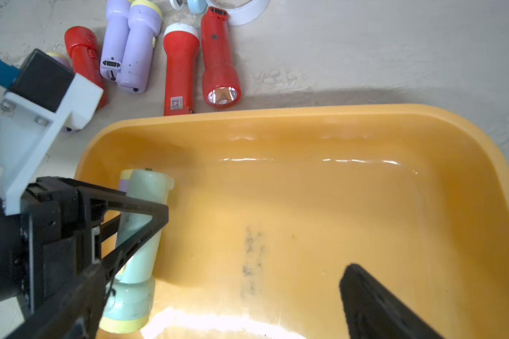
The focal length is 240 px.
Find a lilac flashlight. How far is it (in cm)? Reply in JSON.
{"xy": [145, 13], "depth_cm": 34.5}
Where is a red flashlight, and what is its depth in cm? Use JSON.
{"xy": [219, 79], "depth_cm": 28.3}
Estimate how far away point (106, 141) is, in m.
0.265
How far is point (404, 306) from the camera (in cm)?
7.2
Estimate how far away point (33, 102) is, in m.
0.148
